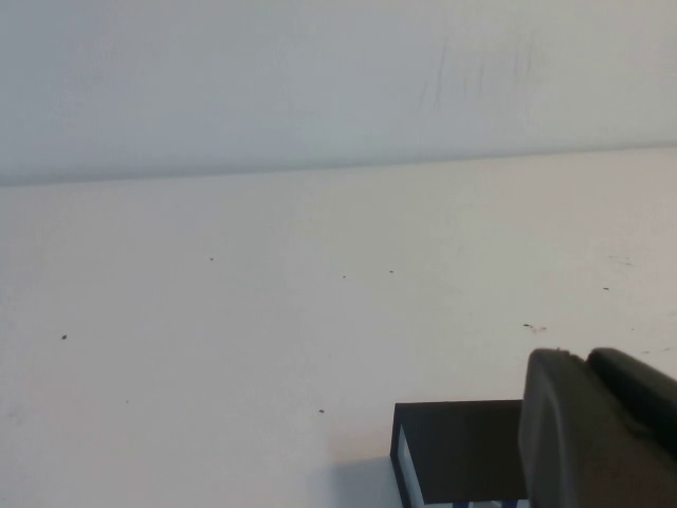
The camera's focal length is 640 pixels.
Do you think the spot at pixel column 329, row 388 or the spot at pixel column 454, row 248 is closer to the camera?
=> The spot at pixel column 329, row 388 is in front.
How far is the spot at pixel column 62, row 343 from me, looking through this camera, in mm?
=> 416 millimeters or so.
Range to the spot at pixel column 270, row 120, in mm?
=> Close to 612 millimeters.
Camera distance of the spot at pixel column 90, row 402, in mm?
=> The depth is 371 millimeters.
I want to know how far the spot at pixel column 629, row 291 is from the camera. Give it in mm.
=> 486 millimeters.
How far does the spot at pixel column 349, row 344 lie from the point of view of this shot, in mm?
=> That's 427 millimeters.
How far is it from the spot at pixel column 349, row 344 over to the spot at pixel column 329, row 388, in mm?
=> Roughly 45 millimeters in a straight line.
